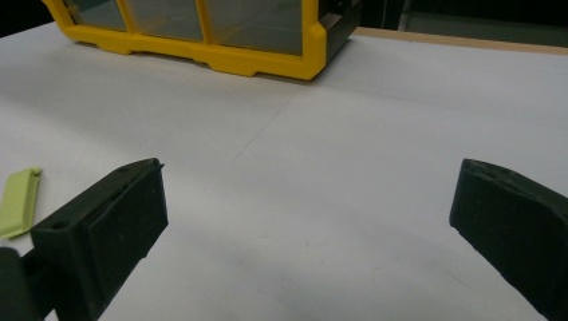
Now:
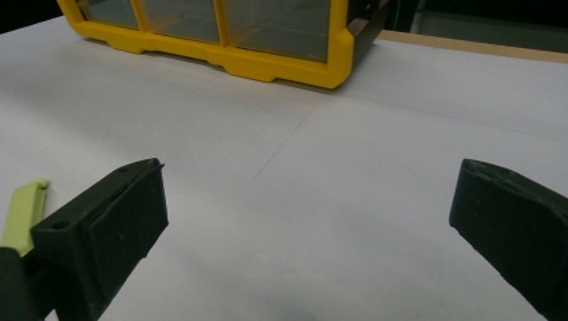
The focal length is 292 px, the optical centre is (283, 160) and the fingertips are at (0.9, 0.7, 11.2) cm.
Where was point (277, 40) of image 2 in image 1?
[258, 37]
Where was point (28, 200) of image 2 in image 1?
[22, 185]
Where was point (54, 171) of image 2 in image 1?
[46, 160]
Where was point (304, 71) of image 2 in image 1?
[282, 64]
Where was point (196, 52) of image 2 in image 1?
[181, 51]
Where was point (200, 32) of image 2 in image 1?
[185, 32]
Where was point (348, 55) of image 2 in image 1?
[322, 47]
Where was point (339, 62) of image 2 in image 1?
[313, 54]
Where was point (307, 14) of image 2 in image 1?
[288, 13]
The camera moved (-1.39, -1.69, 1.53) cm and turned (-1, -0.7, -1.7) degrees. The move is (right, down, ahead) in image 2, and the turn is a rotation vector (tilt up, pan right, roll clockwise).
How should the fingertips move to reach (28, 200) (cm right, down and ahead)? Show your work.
Same point in image 1: (22, 185)
Lens distortion: small
Without the rotation = (22, 185) rotated by (1, 0.7, 1.7) degrees = (28, 172)
Parallax in y = 172 − 200 = -28 px
Pixels from centre = 172 − 160 = 12 px
Depth = (focal length × move down − pixels from centre × move ahead) / parallax = (292 × (-1.69) − 12 × 1.53) / (-28) = (-493.48 − 18.36) / (-28) = -511.84 / (-28) = 18.3 cm
Right of the camera ≈ -16.2 cm
Down from the camera ≈ 2.5 cm
From the fingertips = (right, down, depth) − fingertips = (-16.2, 2.5, 18.3) − (0.9, 0.7, 11.2) = (-17.1, 1.8, 7.1) cm
Is that point where the fingertips would close? no
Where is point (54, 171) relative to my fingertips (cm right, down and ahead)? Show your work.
Same point in image 1: (46, 160)
Lens distortion: small
Without the rotation = (46, 160) rotated by (1, 0.7, 1.7) degrees = (52, 148)
Parallax in y = 148 − 171 = -23 px
Pixels from centre = 148 − 160 = -12 px
Depth = (focal length × move down − pixels from centre × move ahead) / parallax = (292 × (-1.69) − (-12) × 1.53) / (-23) = (-493.48 − (-18.36)) / (-23) = -475.12 / (-23) = 20.7 cm
Right of the camera ≈ -16.4 cm
Down from the camera ≈ 0.8 cm
From the fingertips = (right, down, depth) − fingertips = (-16.4, 0.8, 20.7) − (0.9, 0.7, 11.2) = (-17.3, 0.1, 9.5) cm
Is that point where the fingertips would close? no
